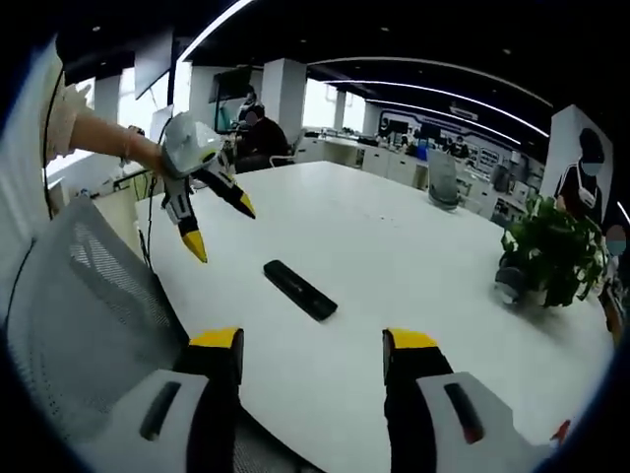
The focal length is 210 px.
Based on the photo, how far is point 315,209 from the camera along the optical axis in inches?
25.66

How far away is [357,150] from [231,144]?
1946 millimetres

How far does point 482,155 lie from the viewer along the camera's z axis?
336.9cm

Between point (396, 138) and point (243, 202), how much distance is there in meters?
5.414

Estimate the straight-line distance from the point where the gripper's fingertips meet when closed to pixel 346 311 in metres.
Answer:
0.206

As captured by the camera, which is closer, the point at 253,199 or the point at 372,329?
the point at 372,329

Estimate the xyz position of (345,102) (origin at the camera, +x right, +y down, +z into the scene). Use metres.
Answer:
(0.908, -3.839, 5.040)

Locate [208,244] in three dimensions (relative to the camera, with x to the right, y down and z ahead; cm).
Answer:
(-24.3, 2.0, 43.6)

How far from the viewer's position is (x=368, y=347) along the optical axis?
10.22 inches

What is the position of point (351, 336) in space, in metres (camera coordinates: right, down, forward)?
(0.056, 0.147, 0.276)

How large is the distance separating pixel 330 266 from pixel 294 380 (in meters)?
0.243

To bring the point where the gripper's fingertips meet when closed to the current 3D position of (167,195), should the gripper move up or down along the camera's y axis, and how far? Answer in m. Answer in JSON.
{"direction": "up", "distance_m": 0.112}

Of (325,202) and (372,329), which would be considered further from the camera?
(325,202)

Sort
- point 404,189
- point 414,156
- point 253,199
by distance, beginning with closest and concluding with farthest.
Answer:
point 253,199 → point 404,189 → point 414,156

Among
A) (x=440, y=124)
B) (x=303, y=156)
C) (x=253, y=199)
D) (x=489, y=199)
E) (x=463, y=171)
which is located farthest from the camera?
(x=440, y=124)

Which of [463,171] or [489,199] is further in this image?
[463,171]

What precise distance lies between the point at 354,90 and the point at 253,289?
640.3 centimetres

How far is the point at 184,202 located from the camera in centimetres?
24.1

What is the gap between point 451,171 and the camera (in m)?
1.385

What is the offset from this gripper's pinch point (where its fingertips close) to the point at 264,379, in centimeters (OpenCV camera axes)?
(-7.2, 12.1, 7.8)

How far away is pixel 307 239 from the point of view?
49.3cm

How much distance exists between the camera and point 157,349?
19.6cm

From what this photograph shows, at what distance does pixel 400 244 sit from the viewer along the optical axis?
1.678 feet

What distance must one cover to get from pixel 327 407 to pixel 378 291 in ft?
0.758

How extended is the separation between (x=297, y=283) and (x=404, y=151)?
3.384 metres

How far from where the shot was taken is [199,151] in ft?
0.713

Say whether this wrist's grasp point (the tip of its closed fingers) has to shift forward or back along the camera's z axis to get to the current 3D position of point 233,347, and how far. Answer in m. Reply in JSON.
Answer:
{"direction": "back", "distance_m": 0.035}
